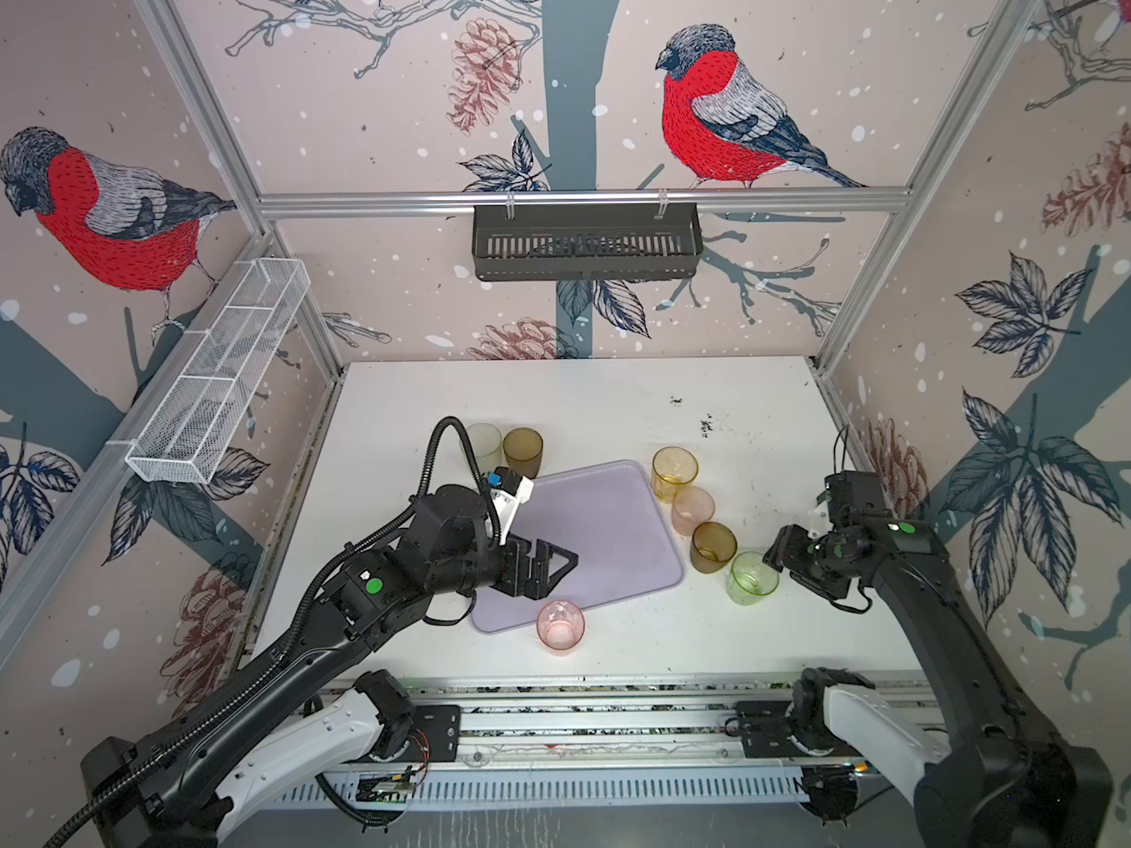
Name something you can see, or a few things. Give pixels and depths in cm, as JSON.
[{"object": "brown textured short glass", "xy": [713, 544], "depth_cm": 89.4}, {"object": "pink clear glass", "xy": [560, 627], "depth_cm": 83.8}, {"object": "white wire mesh shelf", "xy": [179, 439], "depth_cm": 70.7}, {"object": "green circuit board", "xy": [367, 788], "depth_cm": 71.5}]
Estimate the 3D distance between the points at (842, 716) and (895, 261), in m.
0.84
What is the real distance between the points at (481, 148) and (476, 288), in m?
0.30
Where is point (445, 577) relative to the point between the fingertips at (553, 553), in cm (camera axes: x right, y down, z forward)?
-11.7, -1.3, -13.9
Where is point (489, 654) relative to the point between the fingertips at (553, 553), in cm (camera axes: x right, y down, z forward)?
-10.3, 20.1, 13.5
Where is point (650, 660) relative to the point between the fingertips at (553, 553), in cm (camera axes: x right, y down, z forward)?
15.3, 19.9, 11.0
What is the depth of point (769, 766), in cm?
72.3
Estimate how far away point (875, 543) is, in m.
0.55
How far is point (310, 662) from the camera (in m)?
0.45
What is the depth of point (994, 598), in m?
0.79
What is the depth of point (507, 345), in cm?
123.4
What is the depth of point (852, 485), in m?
0.64
